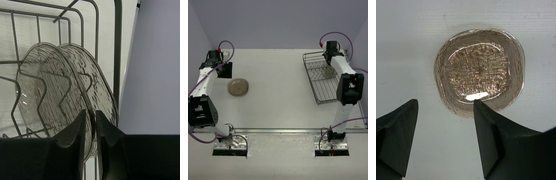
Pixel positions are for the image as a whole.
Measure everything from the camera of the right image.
Current distance from fingertips to the flat plate seen at <479, 71>? Answer: 5.8 inches
